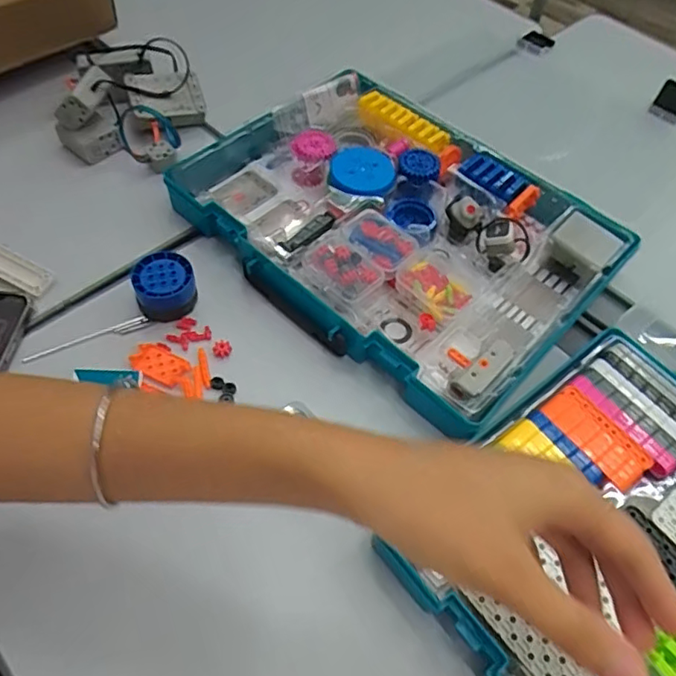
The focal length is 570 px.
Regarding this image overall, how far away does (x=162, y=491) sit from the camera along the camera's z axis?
0.267m

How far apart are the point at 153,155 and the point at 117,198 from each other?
0.216 feet

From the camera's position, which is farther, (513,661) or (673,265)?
(673,265)

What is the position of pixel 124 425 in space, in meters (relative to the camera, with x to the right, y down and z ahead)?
(-0.095, 0.039, 0.252)

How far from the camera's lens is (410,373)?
428 mm

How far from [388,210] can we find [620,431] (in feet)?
0.923

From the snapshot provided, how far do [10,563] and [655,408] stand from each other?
46.3 centimetres

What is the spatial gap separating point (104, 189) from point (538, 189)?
0.438 m

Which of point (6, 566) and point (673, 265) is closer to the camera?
point (6, 566)

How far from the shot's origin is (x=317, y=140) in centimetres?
56.5

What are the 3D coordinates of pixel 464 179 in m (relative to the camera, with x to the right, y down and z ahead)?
(0.121, -0.152, 0.545)

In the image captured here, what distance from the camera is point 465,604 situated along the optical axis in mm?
336

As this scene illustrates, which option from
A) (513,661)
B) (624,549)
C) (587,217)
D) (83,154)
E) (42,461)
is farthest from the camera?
(83,154)

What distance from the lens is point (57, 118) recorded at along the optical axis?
0.573 metres

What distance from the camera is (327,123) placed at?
613 mm

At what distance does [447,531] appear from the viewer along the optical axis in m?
0.210

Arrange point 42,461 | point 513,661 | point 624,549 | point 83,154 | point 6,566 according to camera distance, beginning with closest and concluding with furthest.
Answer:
1. point 624,549
2. point 42,461
3. point 513,661
4. point 6,566
5. point 83,154

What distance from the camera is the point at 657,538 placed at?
1.195 feet

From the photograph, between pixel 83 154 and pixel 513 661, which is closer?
pixel 513 661

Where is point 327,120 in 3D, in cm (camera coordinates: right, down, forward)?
(-1.1, -23.5, 61.4)

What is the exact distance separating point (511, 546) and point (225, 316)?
362 millimetres

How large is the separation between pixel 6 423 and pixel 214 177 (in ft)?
1.217

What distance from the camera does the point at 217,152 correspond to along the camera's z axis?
55.7 cm
